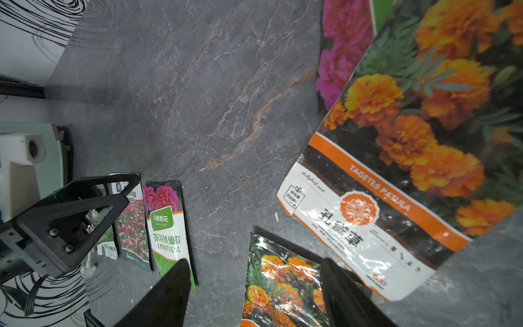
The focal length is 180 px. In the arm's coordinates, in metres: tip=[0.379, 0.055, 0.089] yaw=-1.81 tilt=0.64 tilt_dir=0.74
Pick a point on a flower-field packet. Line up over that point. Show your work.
Flower-field packet: at (402, 182)
Spot straight below the gripper: (303, 216)
Gap right in the image ≈ 0.064 m
Gap up in the image ≈ 0.037 m
Image right, in the arm's axes = (cos(yaw), sin(yaw)) = (cos(-1.81), sin(-1.81)) = (-0.237, -0.972)
Image up, in the arm's axes = (-sin(yaw), cos(yaw)) = (0.972, -0.237)
Move = gap right × image right + gap up × image up = 0.064 × (-0.237, -0.972) + 0.037 × (0.972, -0.237) = (0.021, -0.071) m
Goal = tip + move = (0.379, 0.055) + (0.021, -0.071) = (0.400, -0.016) m
Length of the move = √(0.021² + (-0.071)²) = 0.074 m
Already lined up (within 0.02 m)? 0.074 ≥ 0.02, so no
